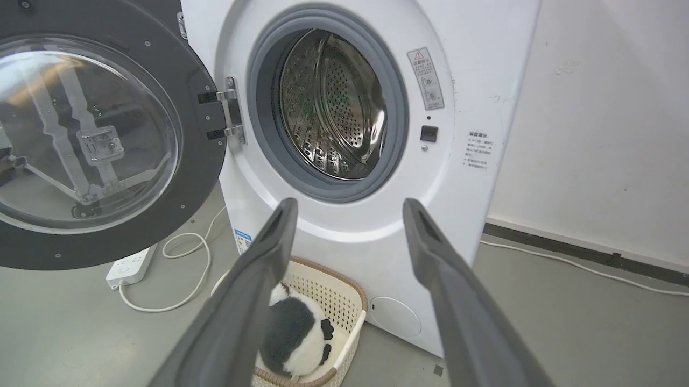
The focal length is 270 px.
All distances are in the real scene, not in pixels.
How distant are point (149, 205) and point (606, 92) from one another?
3.479ft

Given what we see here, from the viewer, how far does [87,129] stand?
38.1 cm

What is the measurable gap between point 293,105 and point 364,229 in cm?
34.2

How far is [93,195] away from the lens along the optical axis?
0.412m

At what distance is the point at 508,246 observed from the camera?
0.867m

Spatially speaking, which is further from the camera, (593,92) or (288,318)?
(593,92)

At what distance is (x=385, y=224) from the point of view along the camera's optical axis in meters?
0.480

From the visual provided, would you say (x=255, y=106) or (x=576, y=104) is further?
(x=576, y=104)

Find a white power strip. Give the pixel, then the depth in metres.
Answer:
(129, 269), 0.783 metres

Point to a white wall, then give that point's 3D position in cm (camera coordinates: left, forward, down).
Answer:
[602, 107], at (-65.9, 63.9, -20.9)

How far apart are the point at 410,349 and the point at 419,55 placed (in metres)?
0.589

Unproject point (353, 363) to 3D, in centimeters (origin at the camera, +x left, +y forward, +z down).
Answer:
(-2.3, 55.9, 37.4)

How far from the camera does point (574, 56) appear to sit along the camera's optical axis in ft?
2.063

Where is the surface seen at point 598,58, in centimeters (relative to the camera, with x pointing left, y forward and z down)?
(-62.1, 60.7, -31.8)

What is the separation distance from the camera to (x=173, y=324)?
643 mm

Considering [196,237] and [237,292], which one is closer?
[237,292]

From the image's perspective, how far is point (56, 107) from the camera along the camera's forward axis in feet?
1.148

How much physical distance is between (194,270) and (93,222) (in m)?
0.442

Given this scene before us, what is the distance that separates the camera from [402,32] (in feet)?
1.123
